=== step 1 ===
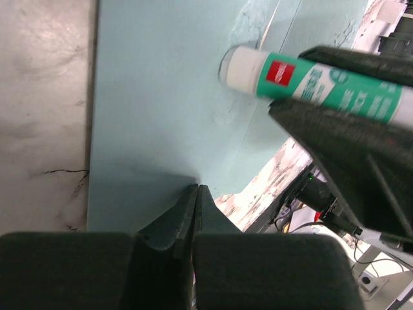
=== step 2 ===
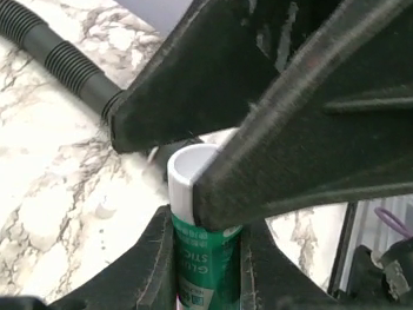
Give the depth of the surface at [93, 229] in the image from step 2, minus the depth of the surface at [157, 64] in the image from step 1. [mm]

422 millimetres

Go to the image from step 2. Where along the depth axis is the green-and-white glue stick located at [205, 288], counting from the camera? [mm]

approximately 123 millimetres

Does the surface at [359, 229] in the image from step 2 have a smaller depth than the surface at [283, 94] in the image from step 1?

no

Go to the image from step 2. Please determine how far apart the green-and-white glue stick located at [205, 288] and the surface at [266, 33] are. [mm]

approximately 83 millimetres

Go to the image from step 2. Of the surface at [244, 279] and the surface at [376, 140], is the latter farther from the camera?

yes

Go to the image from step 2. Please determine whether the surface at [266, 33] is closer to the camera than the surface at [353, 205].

yes

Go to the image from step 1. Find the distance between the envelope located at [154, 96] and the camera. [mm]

approximately 87 millimetres

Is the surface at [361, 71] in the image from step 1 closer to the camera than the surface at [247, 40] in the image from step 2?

yes

